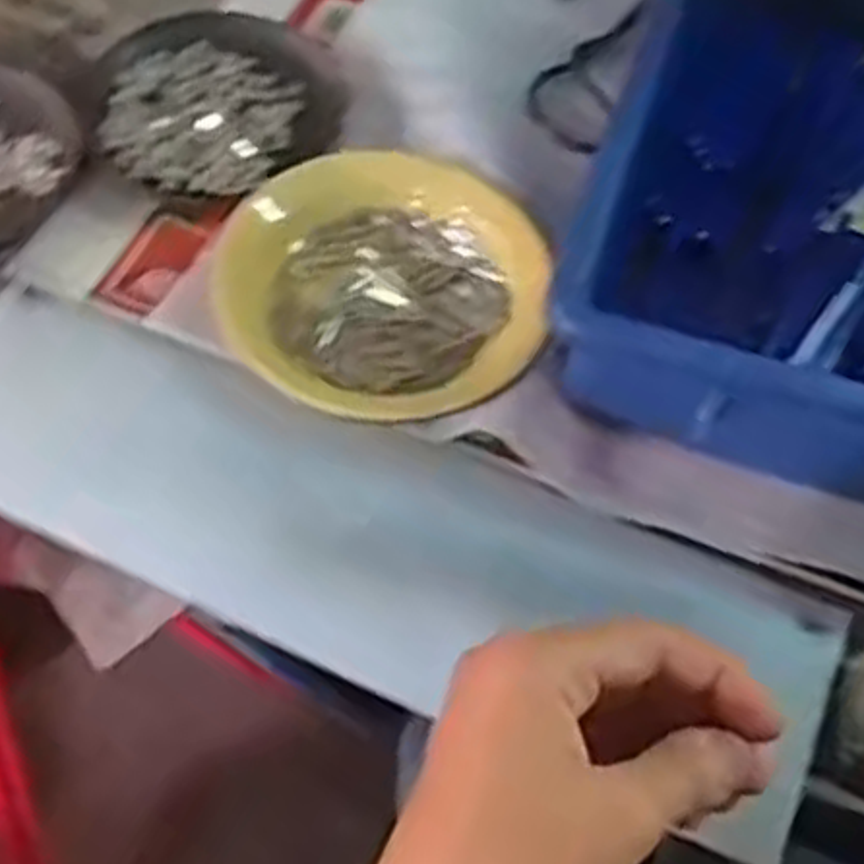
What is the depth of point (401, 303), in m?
0.495
